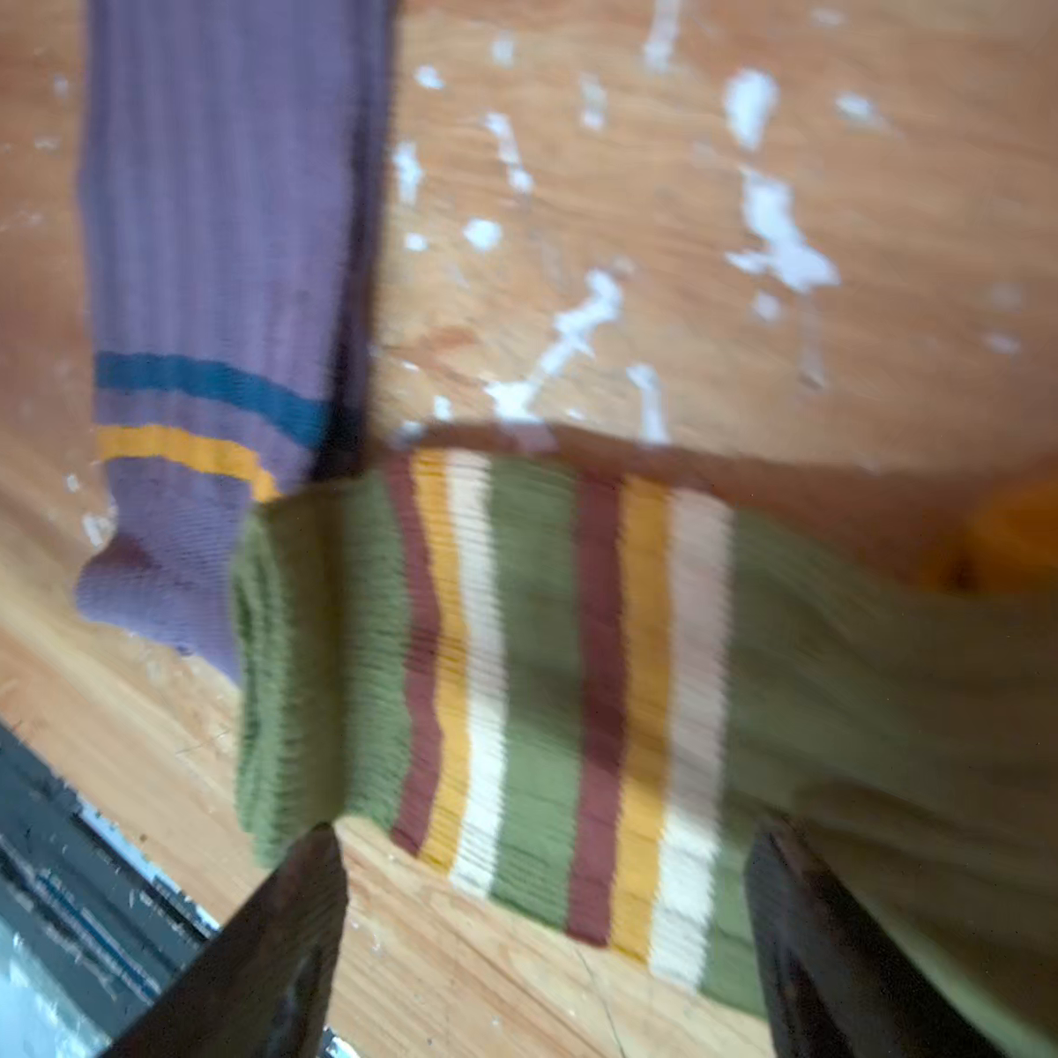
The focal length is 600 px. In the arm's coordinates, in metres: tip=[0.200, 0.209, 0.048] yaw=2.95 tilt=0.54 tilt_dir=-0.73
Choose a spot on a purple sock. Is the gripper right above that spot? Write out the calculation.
Purple sock: at (237, 93)
Where the gripper would land: (600, 766)
Offset right in the image ≈ -0.087 m
Offset up in the image ≈ 0.126 m
Image right, in the arm's axes = (cos(yaw), sin(yaw)) = (cos(2.95), sin(2.95)) = (-0.982, 0.190)
Image up, in the arm's axes = (-sin(yaw), cos(yaw)) = (-0.190, -0.982)
Move = offset right × image right + offset up × image up = -0.087 × (-0.982, 0.190) + 0.126 × (-0.190, -0.982) = (0.061, -0.140) m
Goal = tip + move = (0.200, 0.209) + (0.061, -0.140) = (0.261, 0.069) m
Length of the move = √(0.061² + (-0.140)²) = 0.153 m
Lined up (within 0.02 m)? 0.153 ≥ 0.02, so no
